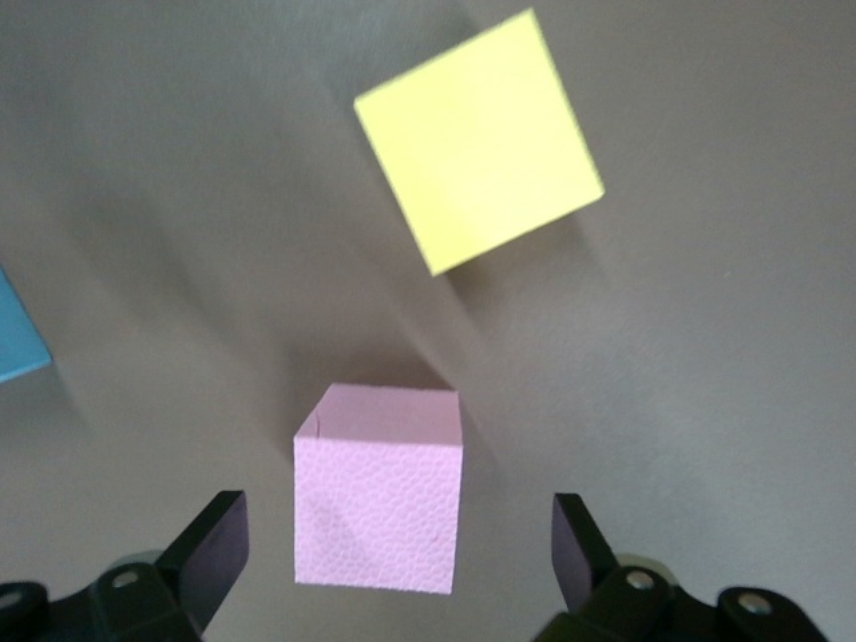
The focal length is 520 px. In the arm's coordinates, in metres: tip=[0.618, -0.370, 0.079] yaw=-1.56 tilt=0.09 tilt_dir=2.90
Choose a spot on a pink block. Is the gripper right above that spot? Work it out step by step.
Pink block: pixel (377, 507)
Going straight down, the gripper lands at: (404, 489)
Gap right in the image ≈ -0.010 m
Gap up in the image ≈ -0.007 m
Image right, in the arm's axes = (cos(yaw), sin(yaw)) = (cos(-1.56), sin(-1.56)) = (0.011, -1.000)
Image up, in the arm's axes = (-sin(yaw), cos(yaw)) = (1.000, 0.011)
Move = gap right × image right + gap up × image up = -0.010 × (0.011, -1.000) + (-0.007) × (1.000, 0.011) = (-0.007, 0.010) m
New position = tip + move = (0.618, -0.370) + (-0.007, 0.010) = (0.611, -0.360) m
Length of the move = √((-0.007)² + 0.010²) = 0.012 m
Lined up (within 0.02 m)? 0.012 < 0.02, so yes
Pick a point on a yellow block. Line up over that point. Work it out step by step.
Yellow block: pixel (478, 137)
Going straight down, the gripper lands at: (404, 489)
Gap right in the image ≈ 0.026 m
Gap up in the image ≈ 0.119 m
Image right, in the arm's axes = (cos(yaw), sin(yaw)) = (cos(-1.56), sin(-1.56)) = (0.011, -1.000)
Image up, in the arm's axes = (-sin(yaw), cos(yaw)) = (1.000, 0.011)
Move = gap right × image right + gap up × image up = 0.026 × (0.011, -1.000) + 0.119 × (1.000, 0.011) = (0.119, -0.025) m
New position = tip + move = (0.618, -0.370) + (0.119, -0.025) = (0.737, -0.395) m
Length of the move = √(0.119² + (-0.025)²) = 0.122 m
Lined up before the move (within 0.02 m)? 0.122 ≥ 0.02, so no
